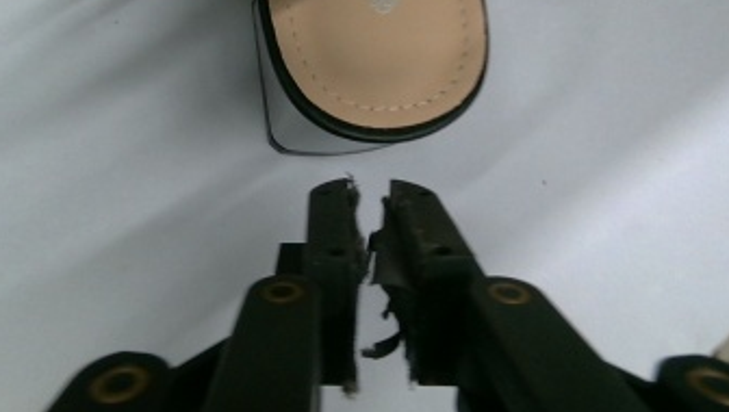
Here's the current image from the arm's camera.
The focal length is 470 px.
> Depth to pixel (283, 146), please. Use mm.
150 millimetres
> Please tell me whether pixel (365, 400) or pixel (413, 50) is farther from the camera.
pixel (365, 400)
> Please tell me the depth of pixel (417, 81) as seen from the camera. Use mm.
124 millimetres
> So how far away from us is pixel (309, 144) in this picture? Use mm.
151 millimetres
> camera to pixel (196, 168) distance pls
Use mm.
143 millimetres
